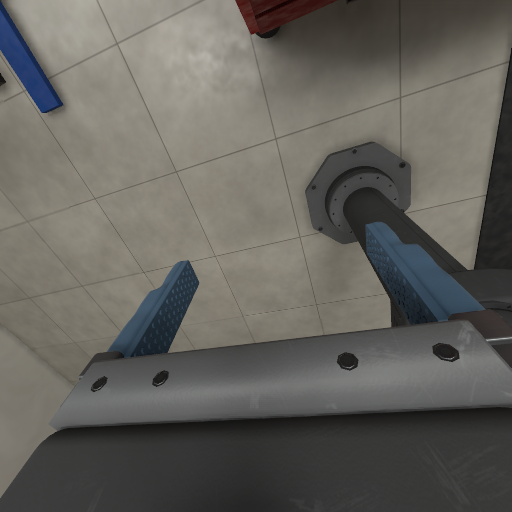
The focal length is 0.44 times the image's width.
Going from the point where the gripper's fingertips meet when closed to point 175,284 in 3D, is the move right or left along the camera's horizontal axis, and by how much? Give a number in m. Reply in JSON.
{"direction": "left", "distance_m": 0.058}

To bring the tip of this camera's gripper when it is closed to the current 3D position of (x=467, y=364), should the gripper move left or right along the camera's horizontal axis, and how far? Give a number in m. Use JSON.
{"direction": "right", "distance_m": 0.032}

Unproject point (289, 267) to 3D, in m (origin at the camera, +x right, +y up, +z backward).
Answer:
(0.196, -0.067, -1.408)

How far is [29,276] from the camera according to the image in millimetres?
1652

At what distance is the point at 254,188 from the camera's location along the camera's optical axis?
46.53 inches

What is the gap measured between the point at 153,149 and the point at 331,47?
2.749 ft

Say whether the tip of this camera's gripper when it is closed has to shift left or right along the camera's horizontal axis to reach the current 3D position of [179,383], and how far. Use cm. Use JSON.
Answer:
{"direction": "left", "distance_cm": 3.2}

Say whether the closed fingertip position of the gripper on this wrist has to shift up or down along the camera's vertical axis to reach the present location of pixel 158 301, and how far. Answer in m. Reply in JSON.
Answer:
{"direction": "down", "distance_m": 0.024}

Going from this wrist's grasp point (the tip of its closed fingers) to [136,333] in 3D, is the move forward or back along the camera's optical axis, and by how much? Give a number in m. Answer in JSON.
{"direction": "back", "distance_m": 0.046}

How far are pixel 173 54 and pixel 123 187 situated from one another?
641mm

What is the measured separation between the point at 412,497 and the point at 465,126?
53.46 inches

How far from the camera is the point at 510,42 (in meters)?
0.829

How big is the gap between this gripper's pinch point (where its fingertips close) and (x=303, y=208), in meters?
1.108

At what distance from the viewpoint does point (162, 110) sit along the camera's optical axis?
1.041 metres

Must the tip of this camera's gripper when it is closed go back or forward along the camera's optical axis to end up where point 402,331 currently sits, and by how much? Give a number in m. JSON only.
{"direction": "back", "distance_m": 0.094}

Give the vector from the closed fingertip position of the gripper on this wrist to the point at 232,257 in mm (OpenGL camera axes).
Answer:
(-149, -9, -1255)

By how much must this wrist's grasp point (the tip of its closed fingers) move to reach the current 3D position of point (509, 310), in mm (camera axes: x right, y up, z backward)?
(398, -88, -235)

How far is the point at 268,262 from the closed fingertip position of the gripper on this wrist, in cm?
125.2

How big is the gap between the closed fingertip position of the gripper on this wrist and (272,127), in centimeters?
104.1

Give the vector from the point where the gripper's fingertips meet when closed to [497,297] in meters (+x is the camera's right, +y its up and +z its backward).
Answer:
(0.377, -0.067, -0.234)
